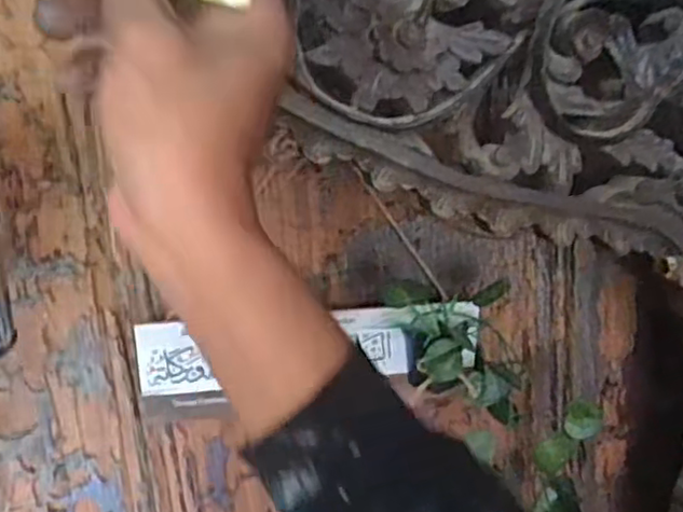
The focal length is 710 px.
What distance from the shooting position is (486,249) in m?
0.54

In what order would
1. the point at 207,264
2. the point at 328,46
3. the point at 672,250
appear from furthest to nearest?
the point at 672,250 → the point at 328,46 → the point at 207,264

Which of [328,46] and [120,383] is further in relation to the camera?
[120,383]

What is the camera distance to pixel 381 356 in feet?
1.74

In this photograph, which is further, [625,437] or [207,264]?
[625,437]

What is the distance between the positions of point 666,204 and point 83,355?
406 mm

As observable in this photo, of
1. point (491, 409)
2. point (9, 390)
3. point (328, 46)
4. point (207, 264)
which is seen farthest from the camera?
point (491, 409)

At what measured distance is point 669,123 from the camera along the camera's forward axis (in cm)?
43.6

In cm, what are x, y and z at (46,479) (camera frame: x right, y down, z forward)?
(-21.2, 16.1, 52.2)

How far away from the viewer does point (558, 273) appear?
559 mm

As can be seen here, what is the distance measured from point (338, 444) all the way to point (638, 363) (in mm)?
414

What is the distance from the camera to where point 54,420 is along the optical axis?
51.7cm

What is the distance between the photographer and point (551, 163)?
424mm

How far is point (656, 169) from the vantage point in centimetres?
43.5

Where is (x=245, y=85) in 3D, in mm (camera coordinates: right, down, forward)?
(-35, -63, 270)

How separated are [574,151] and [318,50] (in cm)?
16.4

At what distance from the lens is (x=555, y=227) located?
427mm

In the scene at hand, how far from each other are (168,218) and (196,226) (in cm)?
1.1

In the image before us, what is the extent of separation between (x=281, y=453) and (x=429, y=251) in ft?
0.94

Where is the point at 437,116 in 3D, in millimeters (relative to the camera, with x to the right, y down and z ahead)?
(54, -78, 404)

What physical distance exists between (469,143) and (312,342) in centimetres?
19.2

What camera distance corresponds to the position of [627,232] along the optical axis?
44.0cm

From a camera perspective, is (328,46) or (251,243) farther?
(328,46)
